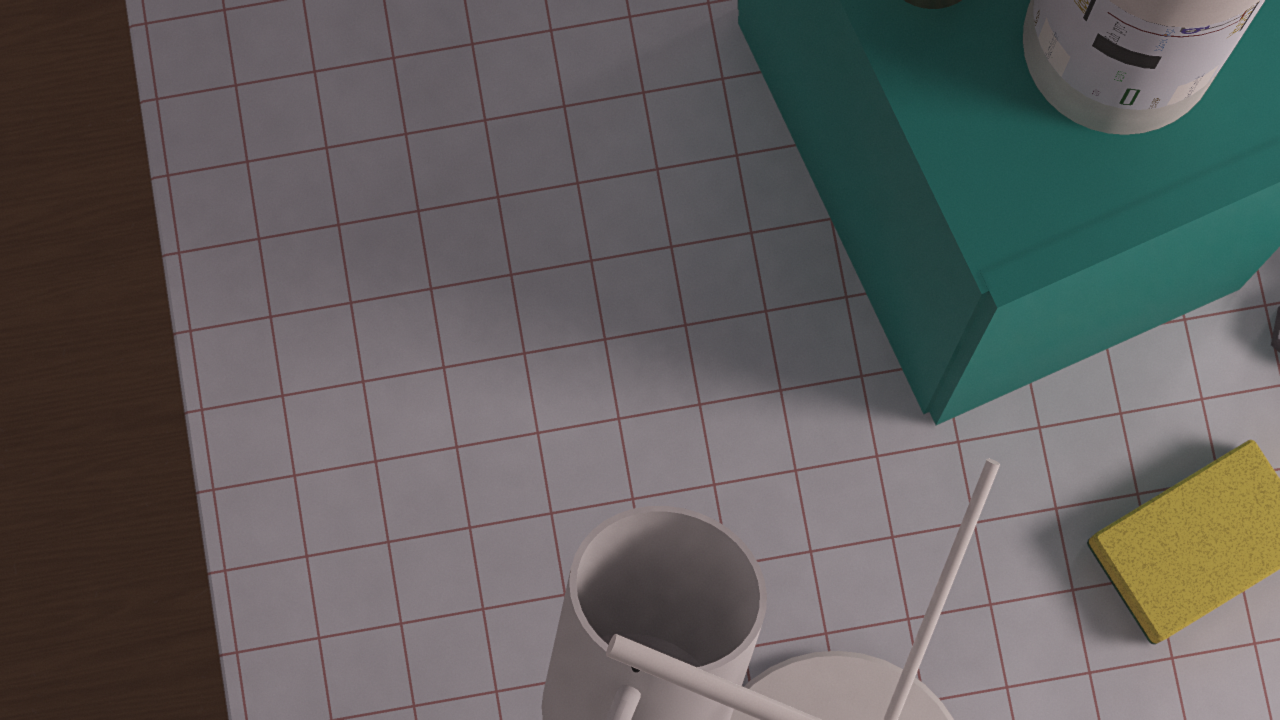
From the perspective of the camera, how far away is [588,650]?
1.121 m

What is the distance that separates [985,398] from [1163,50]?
43.0cm

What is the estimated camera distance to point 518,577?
1483mm

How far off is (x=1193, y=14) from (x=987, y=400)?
488 mm

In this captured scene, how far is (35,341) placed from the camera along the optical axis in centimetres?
245.9

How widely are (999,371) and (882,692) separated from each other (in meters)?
0.194

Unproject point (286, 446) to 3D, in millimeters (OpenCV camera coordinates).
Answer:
(-198, 48, 1499)

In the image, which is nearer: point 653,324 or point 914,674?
point 914,674

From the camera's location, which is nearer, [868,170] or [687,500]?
[868,170]

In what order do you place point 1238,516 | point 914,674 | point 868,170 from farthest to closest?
point 1238,516
point 868,170
point 914,674

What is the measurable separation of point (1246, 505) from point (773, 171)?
0.321 metres

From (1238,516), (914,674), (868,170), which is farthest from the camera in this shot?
(1238,516)

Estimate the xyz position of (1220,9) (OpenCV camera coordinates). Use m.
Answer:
(0.221, -0.133, 1.019)

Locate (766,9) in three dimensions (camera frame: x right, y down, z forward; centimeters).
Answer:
(6.7, -18.5, 141.7)

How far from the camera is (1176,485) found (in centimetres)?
145.6

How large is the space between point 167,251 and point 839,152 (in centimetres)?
39.8

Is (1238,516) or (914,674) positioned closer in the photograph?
(914,674)

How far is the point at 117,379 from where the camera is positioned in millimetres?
2451

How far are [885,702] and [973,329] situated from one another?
0.281m

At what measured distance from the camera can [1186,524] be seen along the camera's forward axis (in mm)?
1451

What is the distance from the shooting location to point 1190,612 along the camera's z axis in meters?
1.442

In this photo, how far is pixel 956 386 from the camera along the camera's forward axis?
137.0cm

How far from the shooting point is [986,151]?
119.0 centimetres
